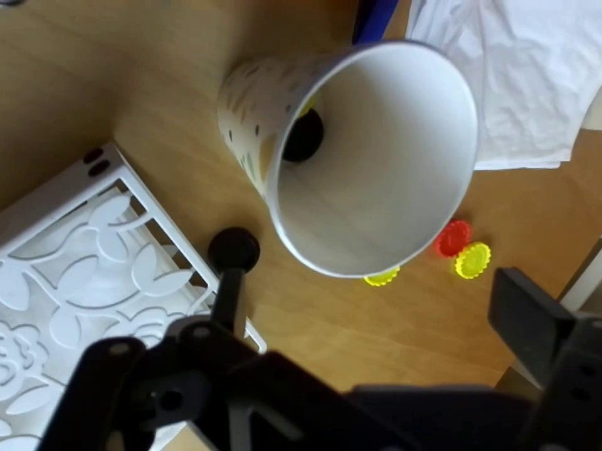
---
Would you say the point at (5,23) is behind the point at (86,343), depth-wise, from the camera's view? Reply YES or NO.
NO

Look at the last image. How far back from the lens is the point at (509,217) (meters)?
0.395 metres, roughly.

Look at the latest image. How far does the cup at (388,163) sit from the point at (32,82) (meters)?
My estimate is 0.166 metres.

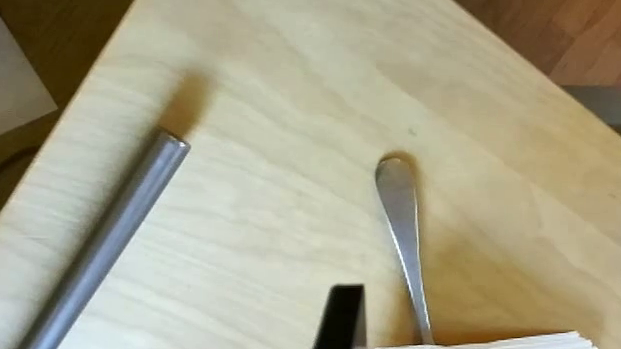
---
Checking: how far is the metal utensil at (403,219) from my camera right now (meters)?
I'd estimate 0.467 metres.

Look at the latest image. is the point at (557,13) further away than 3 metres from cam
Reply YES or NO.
NO

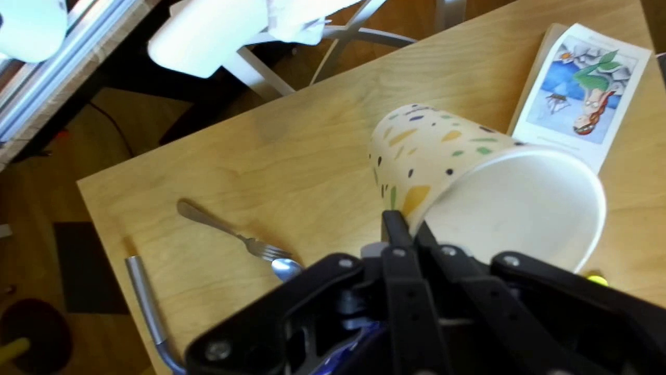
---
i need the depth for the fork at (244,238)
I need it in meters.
It's 0.632 metres away.

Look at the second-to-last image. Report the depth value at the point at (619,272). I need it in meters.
It's 0.503 metres away.

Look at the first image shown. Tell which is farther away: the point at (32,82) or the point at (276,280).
The farther one is the point at (276,280).

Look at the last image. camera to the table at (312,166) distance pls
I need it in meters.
Roughly 0.601 metres.

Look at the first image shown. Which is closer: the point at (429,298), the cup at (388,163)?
The cup at (388,163) is in front.

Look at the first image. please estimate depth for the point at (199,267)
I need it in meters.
Roughly 0.244 metres from the viewpoint.

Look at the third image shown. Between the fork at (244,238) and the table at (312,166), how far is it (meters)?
Looks like 0.167 metres.

